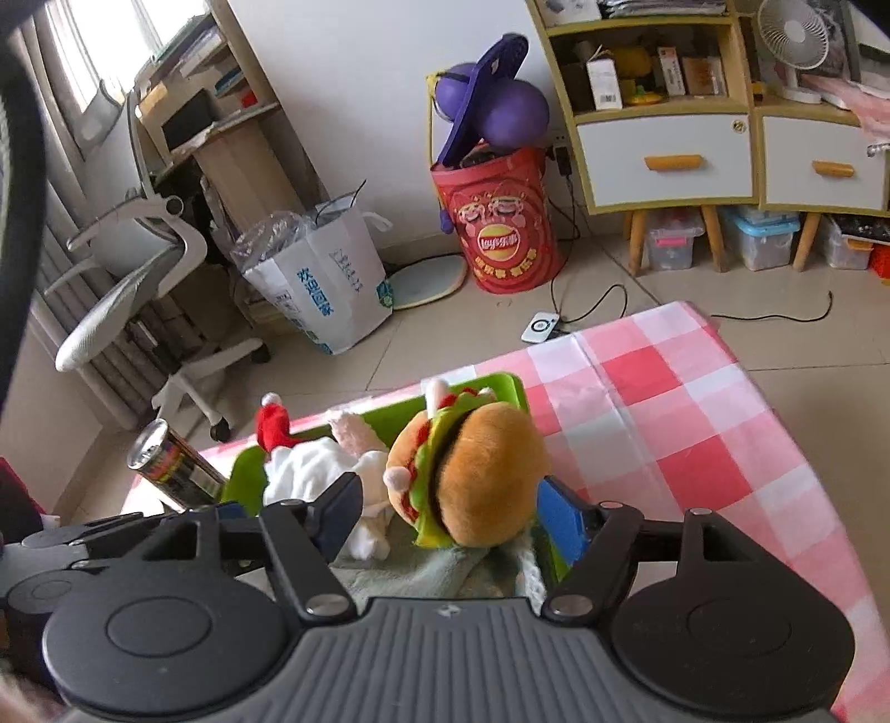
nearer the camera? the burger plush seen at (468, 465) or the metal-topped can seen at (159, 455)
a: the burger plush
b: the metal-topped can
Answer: a: the burger plush
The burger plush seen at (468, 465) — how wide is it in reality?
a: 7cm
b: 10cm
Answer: a: 7cm
